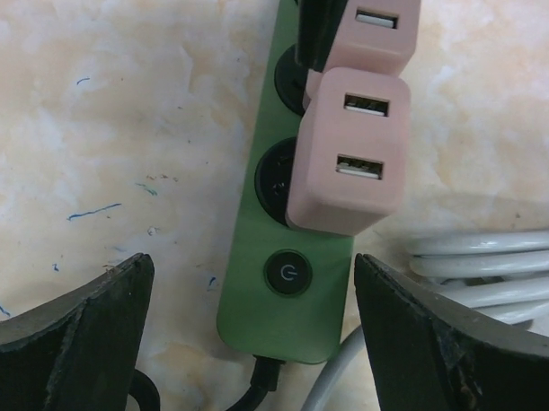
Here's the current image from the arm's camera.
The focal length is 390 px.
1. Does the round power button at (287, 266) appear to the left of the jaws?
Nope
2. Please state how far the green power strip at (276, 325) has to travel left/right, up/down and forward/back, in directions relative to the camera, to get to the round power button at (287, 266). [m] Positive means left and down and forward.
[-0.004, -0.021, 0.003]
